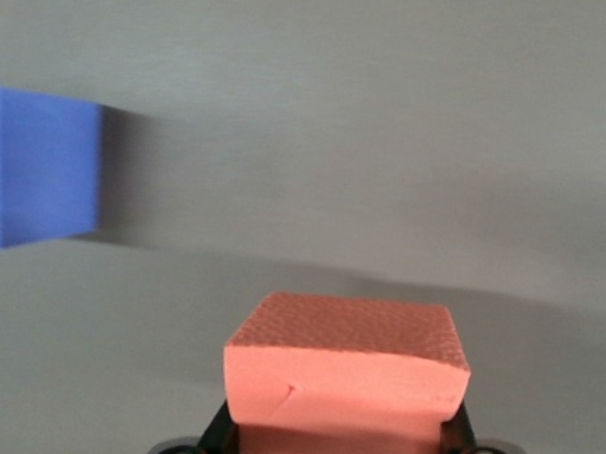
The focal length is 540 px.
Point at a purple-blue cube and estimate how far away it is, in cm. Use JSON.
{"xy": [14, 155], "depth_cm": 19.9}
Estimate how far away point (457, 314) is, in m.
0.240
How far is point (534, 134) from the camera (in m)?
0.226
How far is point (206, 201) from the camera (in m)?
0.245
